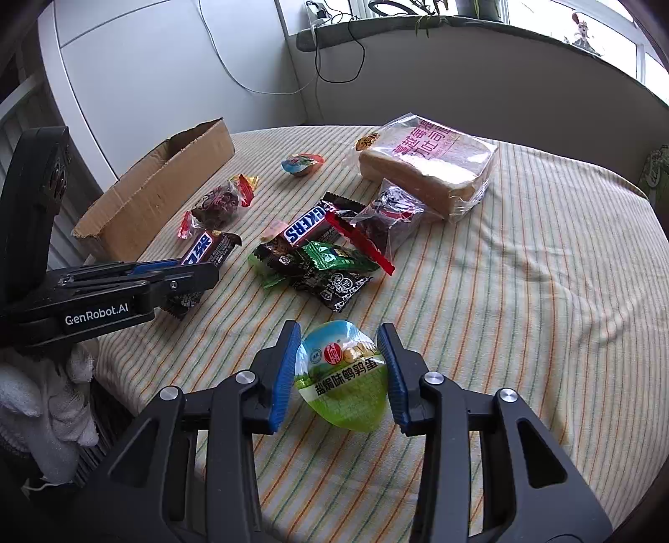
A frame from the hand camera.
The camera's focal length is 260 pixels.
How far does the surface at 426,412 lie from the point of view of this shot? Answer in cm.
6.4 centimeters.

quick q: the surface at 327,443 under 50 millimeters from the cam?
No.

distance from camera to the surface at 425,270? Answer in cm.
15.4 centimeters.

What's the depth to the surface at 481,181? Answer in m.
0.167 meters.

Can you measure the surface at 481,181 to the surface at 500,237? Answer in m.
0.046 meters.

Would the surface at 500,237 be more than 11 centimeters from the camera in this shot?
Yes.

